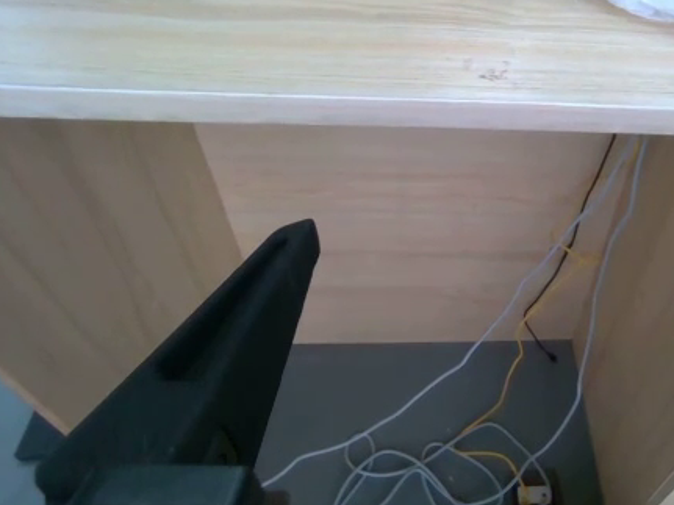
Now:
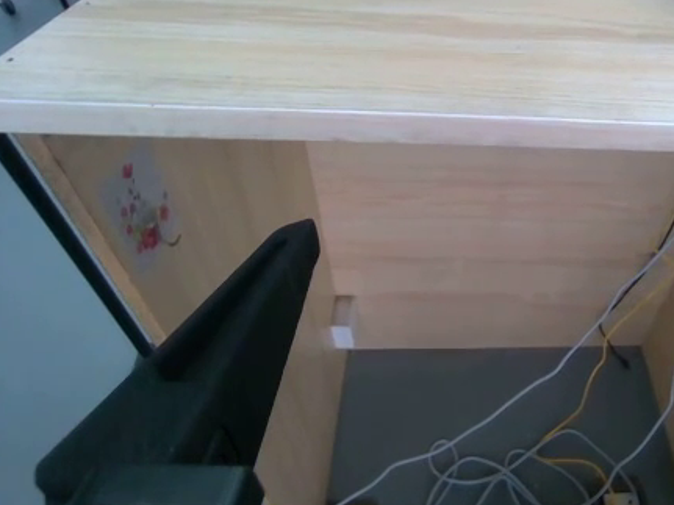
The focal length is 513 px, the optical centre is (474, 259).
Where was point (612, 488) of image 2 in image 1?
[522, 481]
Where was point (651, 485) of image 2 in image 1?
[565, 478]
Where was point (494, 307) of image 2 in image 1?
[415, 300]
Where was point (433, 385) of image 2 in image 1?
[356, 378]
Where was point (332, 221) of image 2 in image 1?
[237, 216]
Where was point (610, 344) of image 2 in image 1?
[536, 339]
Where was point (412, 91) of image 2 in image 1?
[94, 69]
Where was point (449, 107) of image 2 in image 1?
[121, 83]
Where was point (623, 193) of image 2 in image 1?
[522, 184]
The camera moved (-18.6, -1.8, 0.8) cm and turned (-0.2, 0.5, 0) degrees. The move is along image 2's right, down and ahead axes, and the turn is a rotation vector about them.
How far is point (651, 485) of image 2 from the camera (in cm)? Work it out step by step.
In image 1: (565, 478)
Lens distortion: small
With the camera's turn undone = (565, 478) rotated by (0.2, -0.5, 0) degrees = (560, 476)
Parallax in x = 560 − 651 = -91 px
Pixels from centre = 560 − 474 = 86 px
Depth = (focal length × move right − pixels from centre × move ahead) / parallax = (513 × (-18.6) − 86 × 0.8) / (-91) = (-9541.8 − 68.8) / (-91) = -9610.6 / (-91) = 105.6 cm
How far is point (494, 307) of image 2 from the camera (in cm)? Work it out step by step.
In image 1: (415, 300)
Lens distortion: small
With the camera's turn undone = (415, 300) rotated by (0.2, -0.5, 0) degrees = (410, 298)
Parallax in x = 410 − 494 = -84 px
Pixels from centre = 410 − 474 = -64 px
Depth = (focal length × move right − pixels from centre × move ahead) / parallax = (513 × (-18.6) − (-64) × 0.8) / (-84) = (-9541.8 − (-51.2)) / (-84) = -9490.6 / (-84) = 113.0 cm
